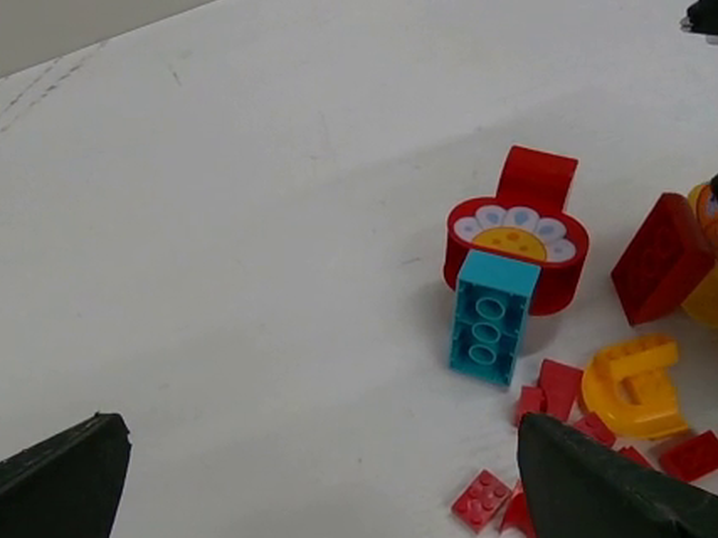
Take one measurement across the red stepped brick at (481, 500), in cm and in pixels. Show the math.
Actual span ≈ 2.4 cm
Opposite edges: (463, 522), (498, 481)
Span in the image = √((498 - 463)² + (522 - 481)²) = 54 px
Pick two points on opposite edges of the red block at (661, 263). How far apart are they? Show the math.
Actual span ≈ 3.6 cm
Opposite edges: (631, 242), (695, 288)
Span in the image = √((695 - 631)² + (288 - 242)²) = 79 px
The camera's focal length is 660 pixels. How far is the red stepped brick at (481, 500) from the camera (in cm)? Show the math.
Depth = focal length × actual span / span in the image = 660 × 2.4 / 54 = 29.3 cm
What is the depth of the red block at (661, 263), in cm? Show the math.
Depth = focal length × actual span / span in the image = 660 × 3.6 / 79 = 30.1 cm
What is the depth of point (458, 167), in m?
0.381
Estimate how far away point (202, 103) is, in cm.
43.9
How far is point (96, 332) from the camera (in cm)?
37.6
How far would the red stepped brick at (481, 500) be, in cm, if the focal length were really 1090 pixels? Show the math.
Depth = focal length × actual span / span in the image = 1090 × 2.4 / 54 = 48.4 cm
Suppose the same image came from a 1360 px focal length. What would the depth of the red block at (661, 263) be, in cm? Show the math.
Depth = focal length × actual span / span in the image = 1360 × 3.6 / 79 = 62.0 cm
